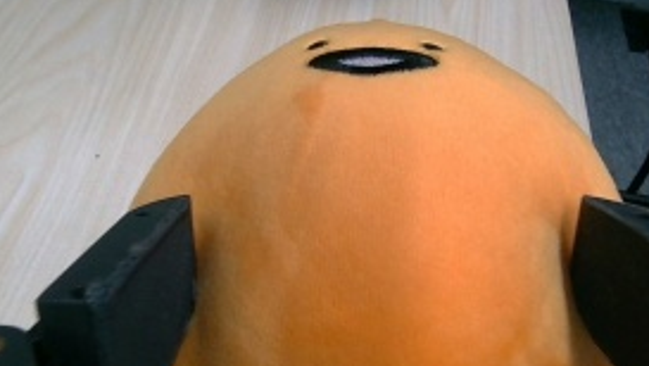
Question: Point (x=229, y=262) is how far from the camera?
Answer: approx. 0.084 m

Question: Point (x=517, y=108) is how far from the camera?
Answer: approx. 0.091 m

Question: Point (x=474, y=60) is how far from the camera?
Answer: approx. 0.099 m

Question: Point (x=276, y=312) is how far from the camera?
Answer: approx. 0.077 m

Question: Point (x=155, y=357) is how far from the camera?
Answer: approx. 0.073 m

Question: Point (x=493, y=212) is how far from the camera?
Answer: approx. 0.081 m

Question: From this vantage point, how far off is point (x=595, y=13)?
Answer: approx. 1.333 m

